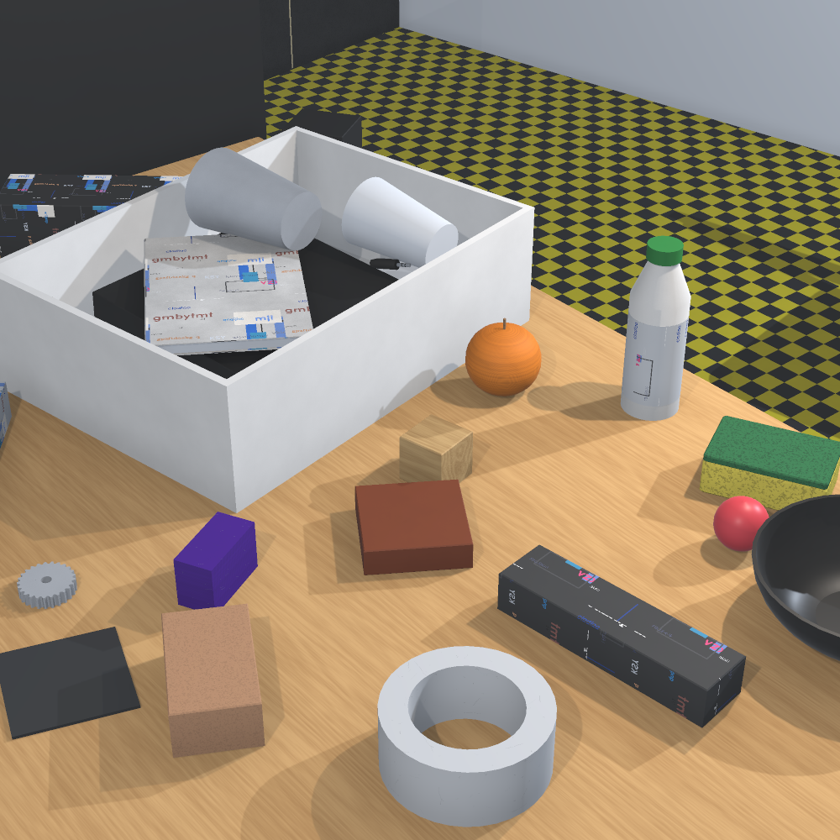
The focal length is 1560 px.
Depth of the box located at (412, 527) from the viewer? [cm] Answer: The box located at (412, 527) sits about 119.5 cm away.
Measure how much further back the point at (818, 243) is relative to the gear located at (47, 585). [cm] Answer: 249.3 cm, approximately.
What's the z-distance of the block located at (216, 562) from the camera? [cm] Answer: Roughly 113.0 cm.
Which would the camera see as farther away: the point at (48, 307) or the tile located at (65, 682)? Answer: The point at (48, 307), by depth.
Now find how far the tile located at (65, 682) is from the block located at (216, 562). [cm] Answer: Around 13.4 cm.
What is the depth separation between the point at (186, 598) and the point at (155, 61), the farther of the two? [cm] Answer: Close to 59.0 cm.
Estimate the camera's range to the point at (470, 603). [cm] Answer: The depth is 115.7 cm.
